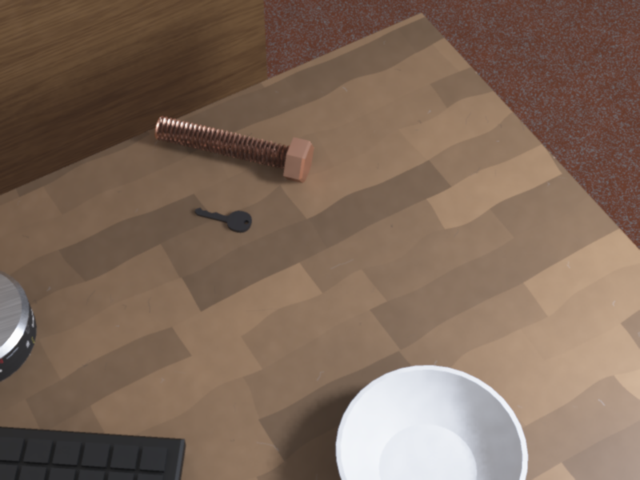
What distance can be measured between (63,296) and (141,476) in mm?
164

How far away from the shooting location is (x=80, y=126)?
4.421 ft

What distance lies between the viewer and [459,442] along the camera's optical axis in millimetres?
749

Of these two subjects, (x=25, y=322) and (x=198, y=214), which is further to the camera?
(x=198, y=214)

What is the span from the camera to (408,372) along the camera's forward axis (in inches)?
29.36

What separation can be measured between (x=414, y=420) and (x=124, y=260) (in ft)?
0.815

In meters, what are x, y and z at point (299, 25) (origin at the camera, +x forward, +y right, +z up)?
(2.207, -0.040, 0.424)

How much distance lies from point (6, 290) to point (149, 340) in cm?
10.5

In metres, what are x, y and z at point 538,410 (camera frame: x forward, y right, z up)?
(0.767, 0.149, -0.117)

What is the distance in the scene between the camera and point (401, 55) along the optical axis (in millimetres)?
957

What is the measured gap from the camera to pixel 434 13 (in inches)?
87.71

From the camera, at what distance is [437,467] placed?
738mm

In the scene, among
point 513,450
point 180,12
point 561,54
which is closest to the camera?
point 513,450

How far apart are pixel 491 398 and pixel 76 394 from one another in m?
0.284

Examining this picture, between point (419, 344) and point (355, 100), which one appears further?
point (355, 100)

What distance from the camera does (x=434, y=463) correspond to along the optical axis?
740 mm

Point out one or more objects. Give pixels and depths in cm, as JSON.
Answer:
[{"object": "bolt", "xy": [240, 146], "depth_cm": 87.1}]

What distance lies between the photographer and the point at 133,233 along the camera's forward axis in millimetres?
850
